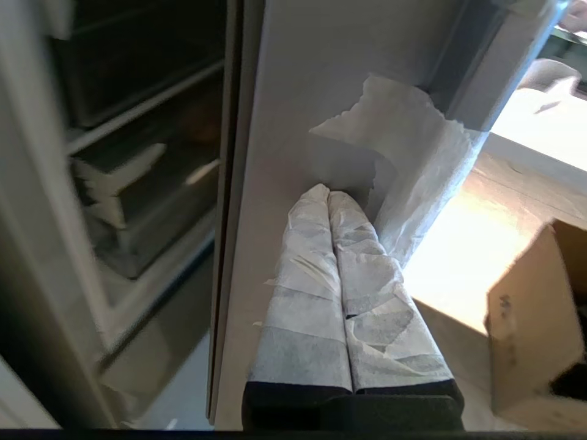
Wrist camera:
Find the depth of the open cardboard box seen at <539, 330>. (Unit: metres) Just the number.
1.137

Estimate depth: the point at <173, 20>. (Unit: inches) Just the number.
13.8

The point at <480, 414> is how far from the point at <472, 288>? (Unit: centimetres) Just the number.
49.0

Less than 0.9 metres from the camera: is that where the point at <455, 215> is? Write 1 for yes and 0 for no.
0

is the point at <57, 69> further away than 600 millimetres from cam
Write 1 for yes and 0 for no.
0

